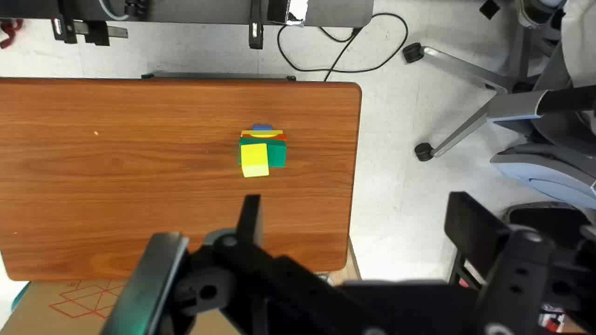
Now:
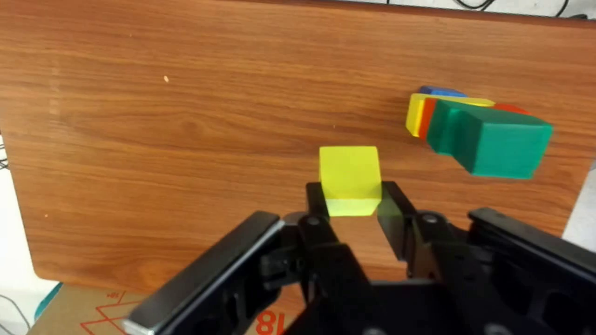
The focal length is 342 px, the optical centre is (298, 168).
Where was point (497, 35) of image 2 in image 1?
[286, 94]
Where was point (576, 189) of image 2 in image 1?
[351, 172]
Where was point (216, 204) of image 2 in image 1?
[140, 208]
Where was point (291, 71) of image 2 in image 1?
[175, 122]
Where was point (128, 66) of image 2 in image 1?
[69, 127]
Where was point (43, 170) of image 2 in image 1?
[11, 200]
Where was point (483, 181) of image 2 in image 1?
[299, 174]
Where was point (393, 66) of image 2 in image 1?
[234, 114]
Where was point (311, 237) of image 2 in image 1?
on the gripper
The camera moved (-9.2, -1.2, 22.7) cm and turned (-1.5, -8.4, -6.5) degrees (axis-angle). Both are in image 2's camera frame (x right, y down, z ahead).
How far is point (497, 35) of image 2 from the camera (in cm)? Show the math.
Match in image 1: (286, 94)
Lens distortion: small
With the camera's turn undone = (286, 94) rotated by (1.5, 8.4, 6.5) degrees = (345, 86)
Shift in x = 345 - 497 = -152 px
Pixels from centre = 345 - 298 = 47 px
Depth = (focal length × move right - pixels from centre × move ahead) / shift = (342 × (-9.2) - 47 × 22.7) / (-152) = (-3146.4 - 1066.9) / (-152) = -4213.3 / (-152) = 27.7 cm
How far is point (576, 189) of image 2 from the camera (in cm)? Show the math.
Match in image 1: (351, 172)
Lens distortion: small
With the camera's turn undone = (351, 172) rotated by (1.5, 8.4, 6.5) degrees = (403, 172)
Shift in x = 403 - 576 = -173 px
Pixels from centre = 403 - 298 = 105 px
Depth = (focal length × move right - pixels from centre × move ahead) / shift = (342 × (-9.2) - 105 × 22.7) / (-173) = (-3146.4 - 2383.5) / (-173) = -5529.9 / (-173) = 32.0 cm
